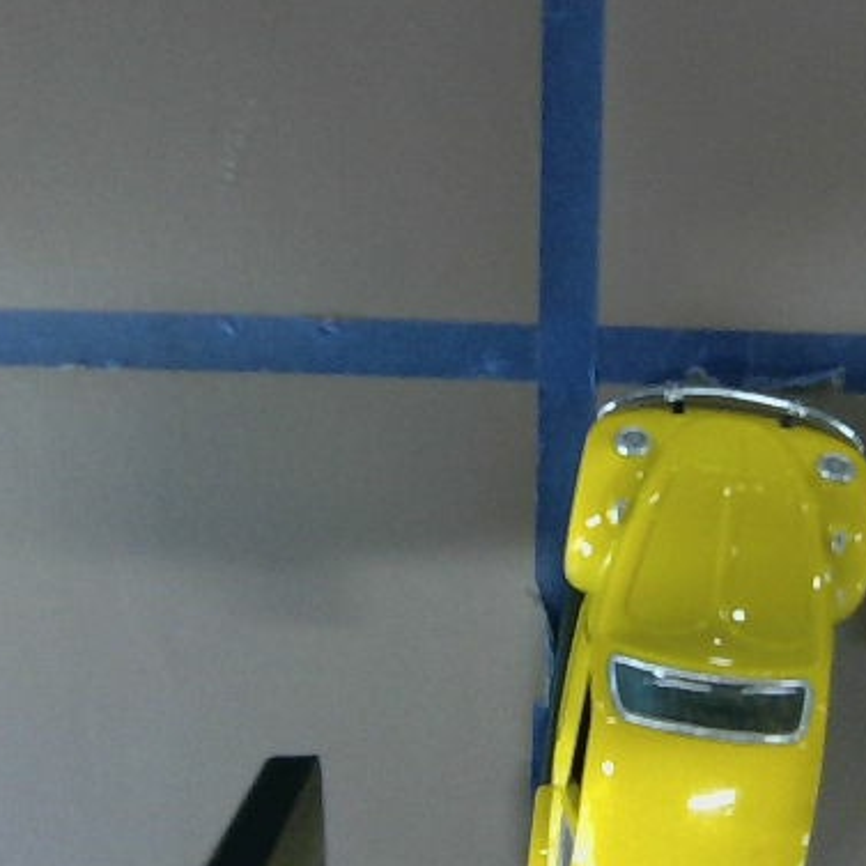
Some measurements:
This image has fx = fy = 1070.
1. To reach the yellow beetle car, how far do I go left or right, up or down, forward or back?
right: 1 cm / up: 1 cm / back: 0 cm
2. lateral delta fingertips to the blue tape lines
left: 1 cm
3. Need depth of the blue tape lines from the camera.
approx. 17 cm
